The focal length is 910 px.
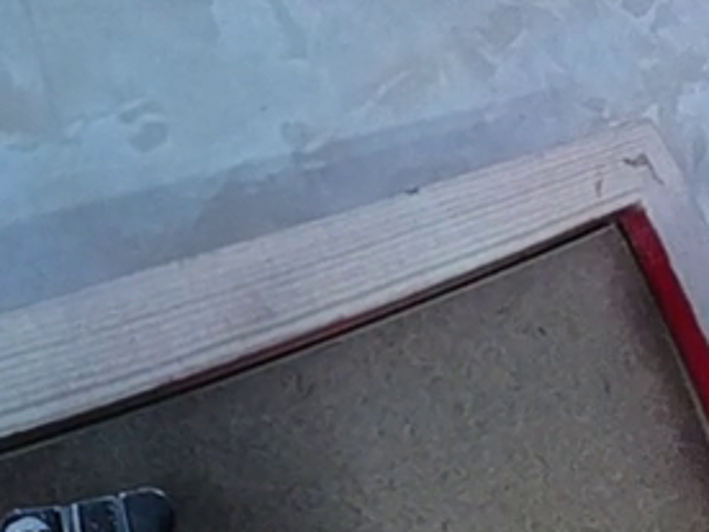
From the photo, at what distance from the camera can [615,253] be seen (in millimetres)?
170

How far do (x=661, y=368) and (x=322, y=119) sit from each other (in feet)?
0.26

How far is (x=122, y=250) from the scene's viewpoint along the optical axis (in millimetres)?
134

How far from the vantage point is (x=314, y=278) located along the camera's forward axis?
0.14m

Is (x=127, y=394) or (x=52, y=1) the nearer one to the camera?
(x=127, y=394)

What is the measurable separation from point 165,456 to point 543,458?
0.207ft

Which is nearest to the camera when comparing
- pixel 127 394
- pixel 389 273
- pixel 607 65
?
pixel 127 394

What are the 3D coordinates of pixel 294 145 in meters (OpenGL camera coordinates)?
(-0.010, 0.021, -0.154)

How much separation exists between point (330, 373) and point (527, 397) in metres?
0.04

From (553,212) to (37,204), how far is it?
3.50 inches

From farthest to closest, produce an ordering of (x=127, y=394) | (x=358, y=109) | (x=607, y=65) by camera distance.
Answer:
(x=607, y=65)
(x=358, y=109)
(x=127, y=394)

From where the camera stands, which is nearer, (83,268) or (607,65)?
(83,268)

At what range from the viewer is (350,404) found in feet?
0.45

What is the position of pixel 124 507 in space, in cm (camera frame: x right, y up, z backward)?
(-3.0, -3.3, -11.5)

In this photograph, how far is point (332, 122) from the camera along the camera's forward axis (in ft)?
0.52

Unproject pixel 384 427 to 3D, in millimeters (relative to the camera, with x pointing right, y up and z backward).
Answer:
(5, -24, -137)

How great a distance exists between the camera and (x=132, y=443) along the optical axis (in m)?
0.12

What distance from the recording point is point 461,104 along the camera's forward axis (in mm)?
175

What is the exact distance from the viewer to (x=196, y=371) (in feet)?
0.41

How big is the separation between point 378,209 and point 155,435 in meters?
0.05

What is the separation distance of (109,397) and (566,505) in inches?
3.04

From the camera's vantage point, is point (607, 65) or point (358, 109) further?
point (607, 65)

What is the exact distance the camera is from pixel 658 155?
18.1cm
